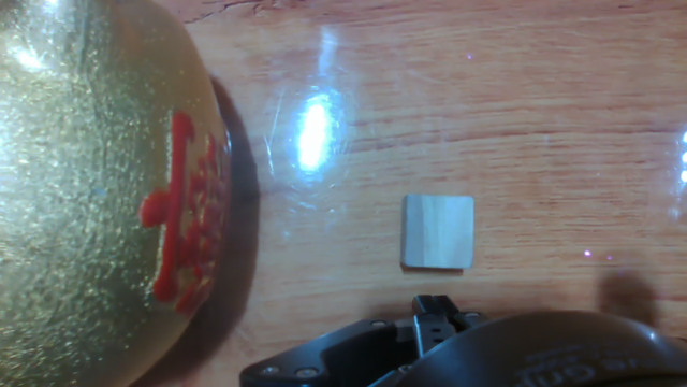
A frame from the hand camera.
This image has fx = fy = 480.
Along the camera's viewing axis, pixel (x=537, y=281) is 23 centimetres out.
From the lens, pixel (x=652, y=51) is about 24 centimetres away.
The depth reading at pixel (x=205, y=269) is 16 centimetres.
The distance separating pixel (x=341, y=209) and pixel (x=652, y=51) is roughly 17 centimetres.
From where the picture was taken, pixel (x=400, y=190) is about 23 centimetres away.
